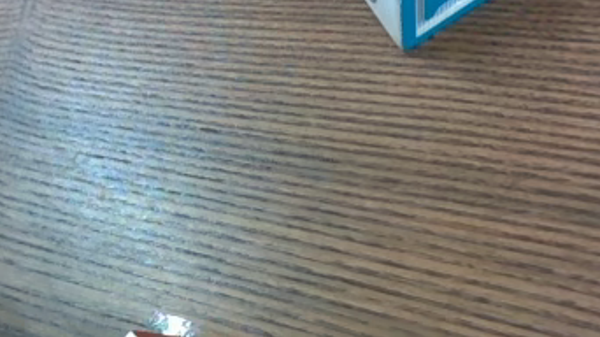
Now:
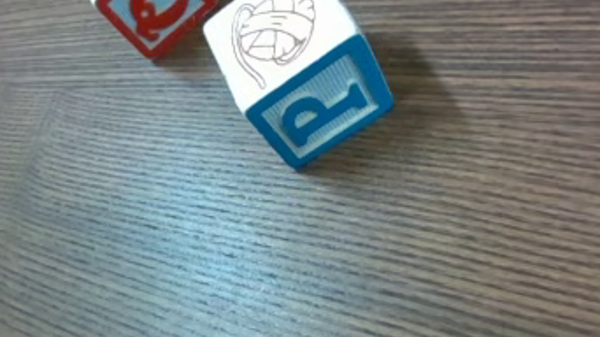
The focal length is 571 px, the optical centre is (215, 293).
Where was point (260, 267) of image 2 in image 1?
[374, 172]
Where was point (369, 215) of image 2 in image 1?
[511, 103]
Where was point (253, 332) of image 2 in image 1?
[375, 249]
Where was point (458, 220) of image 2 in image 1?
out of view
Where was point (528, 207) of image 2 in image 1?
out of view
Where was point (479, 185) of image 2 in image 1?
out of view
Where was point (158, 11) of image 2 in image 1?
out of view
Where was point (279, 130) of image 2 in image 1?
out of view
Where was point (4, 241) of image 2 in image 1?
out of view
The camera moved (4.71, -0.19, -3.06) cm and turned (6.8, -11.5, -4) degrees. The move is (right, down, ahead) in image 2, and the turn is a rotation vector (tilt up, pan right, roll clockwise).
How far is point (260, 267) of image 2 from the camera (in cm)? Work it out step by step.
In image 1: (374, 172)
Lens distortion: small
With the camera's turn undone = (374, 172) rotated by (-6.8, 11.5, 4) degrees = (509, 251)
Parallax in x = 509 - 260 = 249 px
Pixels from centre = 509 - 215 = 294 px
Depth = (focal length * move right - pixels from centre * move ahead) / parallax = (571 * 4.71 - 294 * (-3.06)) / 249 = (2689.41 - (-899.64)) / 249 = 3589.05 / 249 = 14.4 cm
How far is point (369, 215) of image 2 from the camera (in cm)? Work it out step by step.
In image 1: (511, 103)
Lens distortion: small
With the camera's turn undone = (511, 103) rotated by (-6.8, 11.5, 4) degrees = (675, 182)
Parallax in x = 675 - 369 = 306 px
Pixels from centre = 675 - 215 = 460 px
Depth = (focal length * move right - pixels from centre * move ahead) / parallax = (571 * 4.71 - 460 * (-3.06)) / 306 = (2689.41 - (-1407.6)) / 306 = 4097.01 / 306 = 13.4 cm
